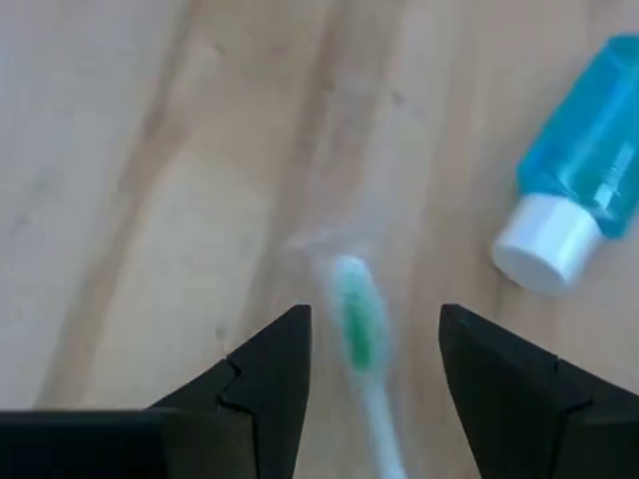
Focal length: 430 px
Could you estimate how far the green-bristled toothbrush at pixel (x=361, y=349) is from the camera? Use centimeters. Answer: 12.1 cm
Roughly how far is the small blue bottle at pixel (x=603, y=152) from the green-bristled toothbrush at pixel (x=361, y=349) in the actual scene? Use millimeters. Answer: 88 mm
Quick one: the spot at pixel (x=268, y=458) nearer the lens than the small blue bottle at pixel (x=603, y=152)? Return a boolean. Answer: True
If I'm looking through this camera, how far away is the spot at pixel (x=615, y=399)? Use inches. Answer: 2.3 in
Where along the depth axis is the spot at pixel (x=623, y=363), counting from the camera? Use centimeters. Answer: 12.3 cm
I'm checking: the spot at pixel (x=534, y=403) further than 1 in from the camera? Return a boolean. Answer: True
